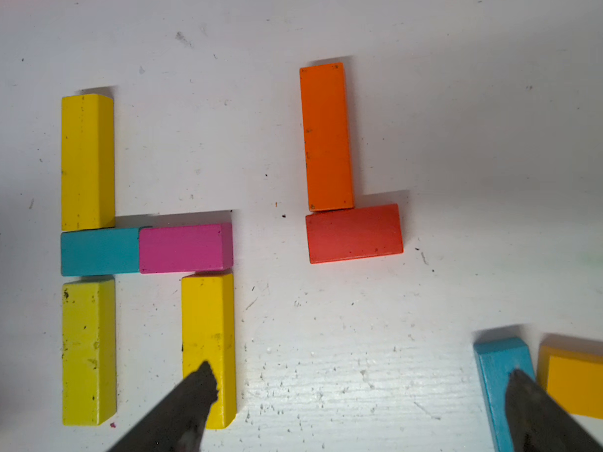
**Question:** Verify: pixel 137,105 has smaller depth from the camera than pixel 333,255.
(a) Yes
(b) No
**Answer:** b

**Question:** Which sits in front relative to the camera, pixel 594,97 or pixel 90,188?
(a) pixel 90,188
(b) pixel 594,97
**Answer:** b

**Question:** Pixel 557,137 and pixel 520,374: which one is nearer to the camera?
(a) pixel 557,137
(b) pixel 520,374
**Answer:** b

**Question:** Quick one: depth of pixel 349,142?
(a) 105 millimeters
(b) 52 millimeters
(c) 212 millimeters
**Answer:** c

**Question:** Q: distance between pixel 594,97 and pixel 557,137?
(a) 8 millimeters
(b) 16 millimeters
(c) 69 millimeters
(d) 33 millimeters
**Answer:** d

**Question:** how far apart pixel 333,255 and pixel 90,188
(a) 29 millimeters
(b) 97 millimeters
(c) 177 millimeters
(d) 53 millimeters
**Answer:** c

